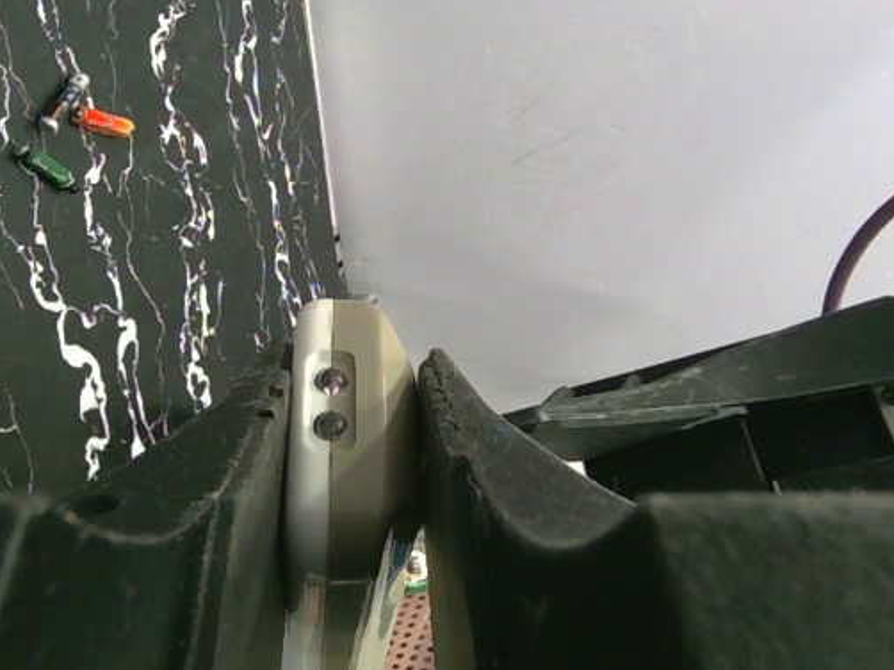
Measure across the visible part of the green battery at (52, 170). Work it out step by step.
True span ~ 4.0 cm
Edge pixels: (11, 148), (80, 186)
Apparent span = sqrt((80 - 11)**2 + (186 - 148)**2) = 79 px
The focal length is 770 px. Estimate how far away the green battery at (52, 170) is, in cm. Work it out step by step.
Distance from the camera = focal length * true span / apparent span = 770 * 4.0 / 79 = 39.0 cm
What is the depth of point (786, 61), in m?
0.66
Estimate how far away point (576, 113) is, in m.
0.73
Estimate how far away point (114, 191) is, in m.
0.46
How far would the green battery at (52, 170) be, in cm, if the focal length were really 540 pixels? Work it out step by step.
Distance from the camera = focal length * true span / apparent span = 540 * 4.0 / 79 = 27.3 cm
